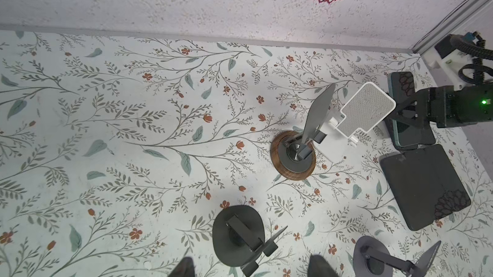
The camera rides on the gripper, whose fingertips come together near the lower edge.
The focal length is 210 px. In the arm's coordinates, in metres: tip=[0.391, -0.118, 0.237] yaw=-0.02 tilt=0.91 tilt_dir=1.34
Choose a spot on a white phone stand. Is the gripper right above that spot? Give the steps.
White phone stand: pixel (367, 109)
Going straight down, the gripper lands at: (211, 254)
Gap right in the picture ~ 0.251 m
Gap up in the picture ~ 0.217 m
Picture right, in the arm's axes = (cos(yaw), sin(yaw)) = (cos(-0.02), sin(-0.02)) = (1.000, -0.020)
Picture up, in the arm's axes = (-sin(yaw), cos(yaw)) = (0.020, 1.000)
Move = gap right * picture right + gap up * picture up = 0.251 * (1.000, -0.020) + 0.217 * (0.020, 1.000) = (0.255, 0.212) m
Goal = tip + move = (0.391, -0.118) + (0.255, 0.212) = (0.646, 0.094) m
Distance to move = sqrt(0.255**2 + 0.212**2) = 0.332 m
Lined up (within 0.02 m)? 0.332 >= 0.02, so no
